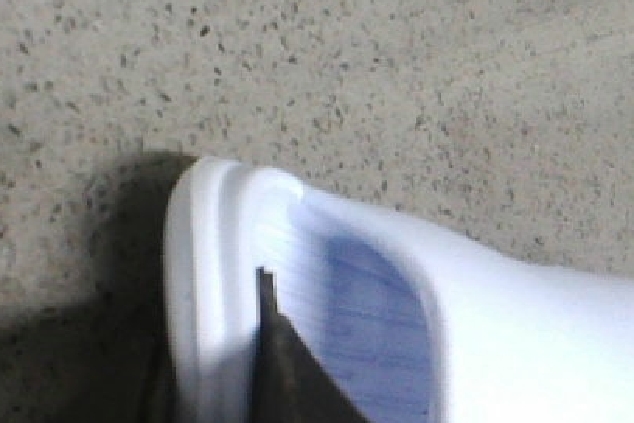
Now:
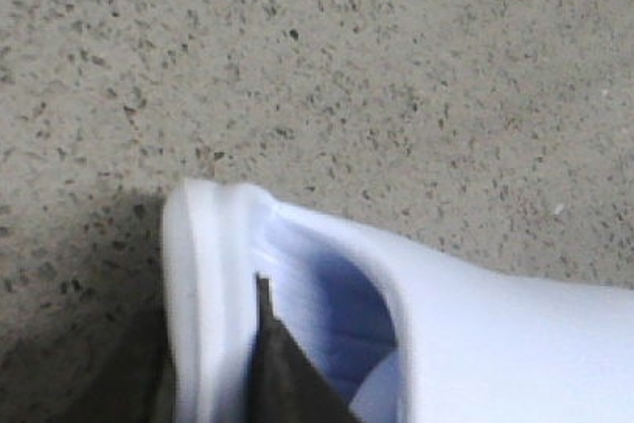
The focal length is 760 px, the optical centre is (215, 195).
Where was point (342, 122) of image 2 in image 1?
[567, 218]
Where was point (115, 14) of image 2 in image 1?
[449, 164]
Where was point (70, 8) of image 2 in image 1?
[428, 168]
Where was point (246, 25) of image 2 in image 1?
[513, 148]
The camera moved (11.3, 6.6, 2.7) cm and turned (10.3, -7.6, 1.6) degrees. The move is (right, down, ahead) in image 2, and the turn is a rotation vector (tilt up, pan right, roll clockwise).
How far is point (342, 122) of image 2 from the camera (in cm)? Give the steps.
Same point in image 1: (567, 218)
Lens distortion: small
Without the rotation = (567, 218) rotated by (-10.3, 7.6, -1.6) degrees = (711, 352)
Shift in x = 711 − 342 = 369 px
Pixels from centre = 711 − 215 = 496 px
Depth = (focal length × move right − pixels from centre × move ahead) ÷ shift = (760 × 11.3 − 496 × 2.7) ÷ 369 = (8588 − 1339.2) ÷ 369 = 7248.8 ÷ 369 = 19.6 cm
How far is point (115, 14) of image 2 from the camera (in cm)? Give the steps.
Same point in image 1: (449, 164)
Lens distortion: small
Without the rotation = (449, 164) rotated by (-10.3, 7.6, -1.6) degrees = (568, 295)
Shift in x = 568 − 115 = 453 px
Pixels from centre = 568 − 215 = 353 px
Depth = (focal length × move right − pixels from centre × move ahead) ÷ shift = (760 × 11.3 − 353 × 2.7) ÷ 453 = (8588 − 953.1) ÷ 453 = 7634.9 ÷ 453 = 16.9 cm
